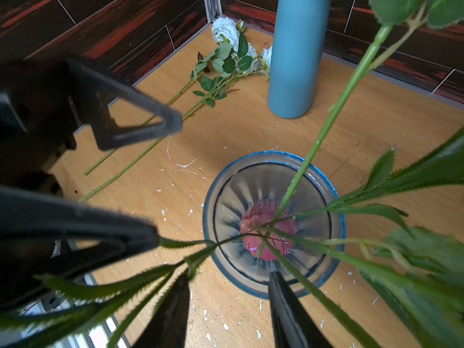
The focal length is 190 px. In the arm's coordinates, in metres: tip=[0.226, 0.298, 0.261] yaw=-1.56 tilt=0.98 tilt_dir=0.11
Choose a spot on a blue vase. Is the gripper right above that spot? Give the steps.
Blue vase: at (300, 24)
Where the gripper would land: (248, 287)
Error right in the image ≈ 0.106 m
Error up in the image ≈ 0.327 m
Image right, in the arm's axes = (cos(yaw), sin(yaw)) = (cos(-1.56), sin(-1.56)) = (0.011, -1.000)
Image up, in the arm's axes = (-sin(yaw), cos(yaw)) = (1.000, 0.011)
Move = error right × image right + error up × image up = 0.106 × (0.011, -1.000) + 0.327 × (1.000, 0.011) = (0.328, -0.102) m
New position = tip + move = (0.226, 0.298) + (0.328, -0.102) = (0.554, 0.196) m
Distance to move = √(0.328² + (-0.102)²) = 0.343 m
Lined up (within 0.02 m)? 0.343 ≥ 0.02, so no
